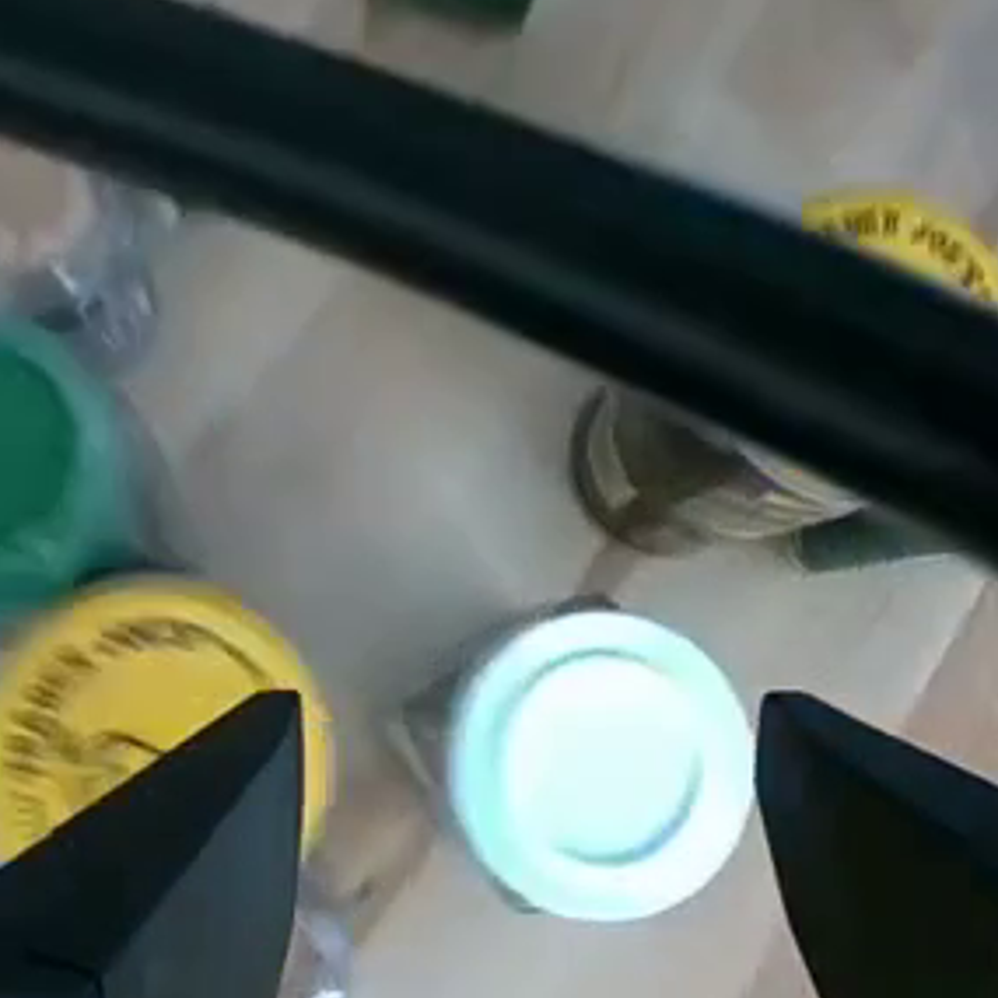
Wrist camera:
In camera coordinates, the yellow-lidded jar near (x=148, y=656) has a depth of sixteen centimetres.
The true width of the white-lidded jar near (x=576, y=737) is four centimetres.
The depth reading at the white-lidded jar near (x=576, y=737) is sixteen centimetres.
